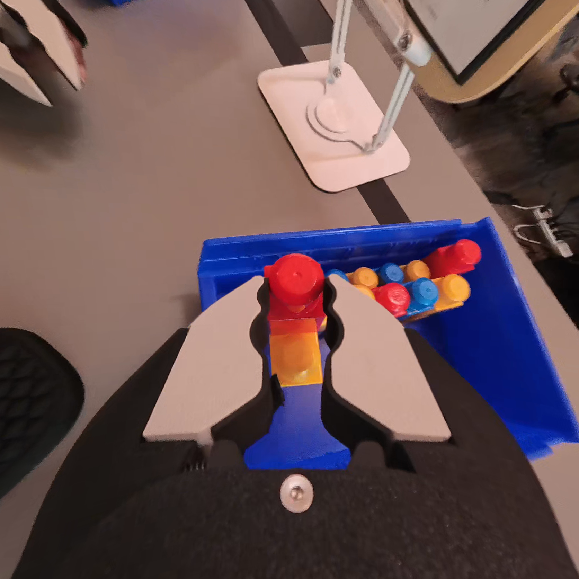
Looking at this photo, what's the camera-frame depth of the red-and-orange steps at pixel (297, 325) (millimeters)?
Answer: 154 millimeters or so.
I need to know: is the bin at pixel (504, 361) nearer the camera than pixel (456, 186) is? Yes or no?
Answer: Yes
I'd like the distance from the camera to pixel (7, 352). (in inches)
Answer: Maybe 9.9 inches.
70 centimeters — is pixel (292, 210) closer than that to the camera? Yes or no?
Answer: Yes
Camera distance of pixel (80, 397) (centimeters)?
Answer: Roughly 25.9 centimeters.
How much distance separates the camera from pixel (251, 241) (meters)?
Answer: Depth: 0.231 meters.
